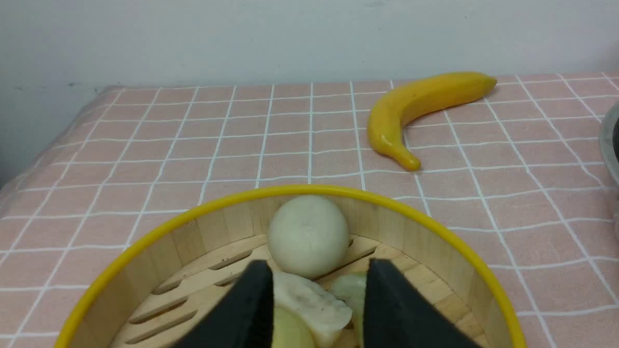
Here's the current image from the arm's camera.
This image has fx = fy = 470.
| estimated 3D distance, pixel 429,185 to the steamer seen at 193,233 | 198 mm. |
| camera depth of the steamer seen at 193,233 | 292 mm. |
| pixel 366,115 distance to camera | 480 mm. |
